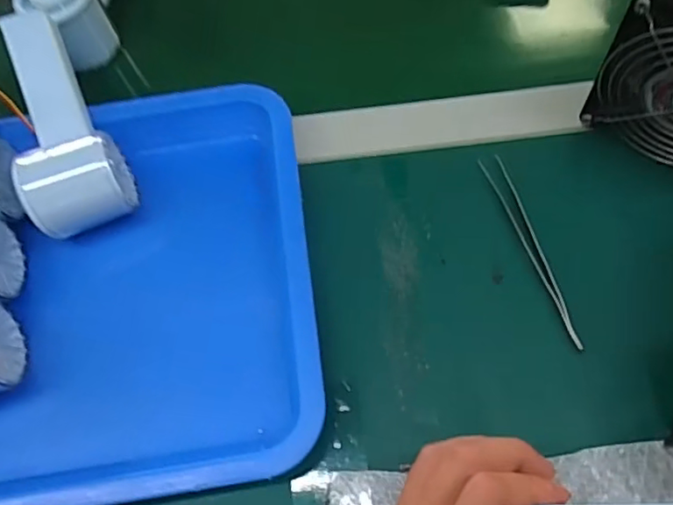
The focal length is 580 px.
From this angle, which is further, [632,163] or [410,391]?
[632,163]

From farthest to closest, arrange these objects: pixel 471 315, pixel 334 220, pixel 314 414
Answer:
pixel 334 220 > pixel 471 315 > pixel 314 414

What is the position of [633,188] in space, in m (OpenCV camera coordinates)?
(0.217, -0.047, 0.409)

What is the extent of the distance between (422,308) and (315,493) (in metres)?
0.128

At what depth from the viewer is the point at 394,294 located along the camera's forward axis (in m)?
0.375

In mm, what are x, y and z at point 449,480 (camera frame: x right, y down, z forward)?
(51, 104, 260)

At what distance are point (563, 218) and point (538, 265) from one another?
0.084 meters

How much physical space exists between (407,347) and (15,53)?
0.324 m

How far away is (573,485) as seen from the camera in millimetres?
313

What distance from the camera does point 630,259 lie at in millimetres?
417

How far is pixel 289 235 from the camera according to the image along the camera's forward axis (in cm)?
36.5

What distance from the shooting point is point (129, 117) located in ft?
1.366

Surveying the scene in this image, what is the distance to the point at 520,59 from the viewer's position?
2.840 feet

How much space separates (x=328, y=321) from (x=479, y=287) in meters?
0.100

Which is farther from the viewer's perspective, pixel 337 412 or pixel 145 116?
pixel 145 116

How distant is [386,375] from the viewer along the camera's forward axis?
354 mm

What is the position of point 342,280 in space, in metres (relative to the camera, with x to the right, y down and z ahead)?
(0.004, 0.018, 0.381)

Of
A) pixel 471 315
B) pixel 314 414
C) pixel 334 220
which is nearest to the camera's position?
pixel 314 414

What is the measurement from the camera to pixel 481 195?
0.393 m

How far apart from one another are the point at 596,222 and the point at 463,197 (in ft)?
0.371

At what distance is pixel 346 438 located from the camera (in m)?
0.342

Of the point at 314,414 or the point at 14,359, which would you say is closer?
the point at 314,414

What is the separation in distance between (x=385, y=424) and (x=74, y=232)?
0.239 meters
